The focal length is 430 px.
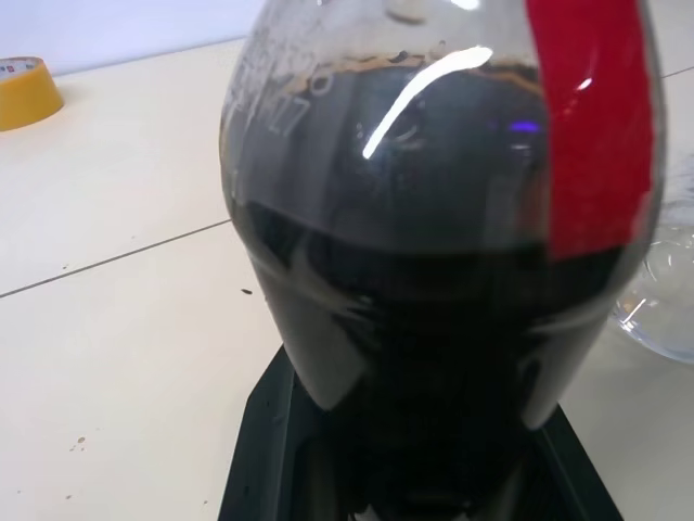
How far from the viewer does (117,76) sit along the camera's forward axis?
461 mm

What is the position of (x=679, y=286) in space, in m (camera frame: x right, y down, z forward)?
(0.146, 0.009, 0.186)

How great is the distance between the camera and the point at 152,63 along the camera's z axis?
1.595ft

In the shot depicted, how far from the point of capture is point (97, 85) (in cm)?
44.4

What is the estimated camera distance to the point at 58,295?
210mm

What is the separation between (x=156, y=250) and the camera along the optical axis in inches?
9.07

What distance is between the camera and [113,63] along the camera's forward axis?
1.623ft

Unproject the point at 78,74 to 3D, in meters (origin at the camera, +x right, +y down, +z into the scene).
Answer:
(-0.303, -0.215, 0.476)

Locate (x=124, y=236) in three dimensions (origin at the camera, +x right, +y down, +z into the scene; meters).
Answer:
(-0.127, -0.016, 0.242)

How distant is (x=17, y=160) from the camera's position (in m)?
0.329

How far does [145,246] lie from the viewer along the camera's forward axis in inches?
9.18

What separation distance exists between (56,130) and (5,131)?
48 mm

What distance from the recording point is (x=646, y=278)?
0.629ft

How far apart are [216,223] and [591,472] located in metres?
0.217

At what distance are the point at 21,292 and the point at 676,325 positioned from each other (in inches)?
11.82

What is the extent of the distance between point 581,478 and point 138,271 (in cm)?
21.4
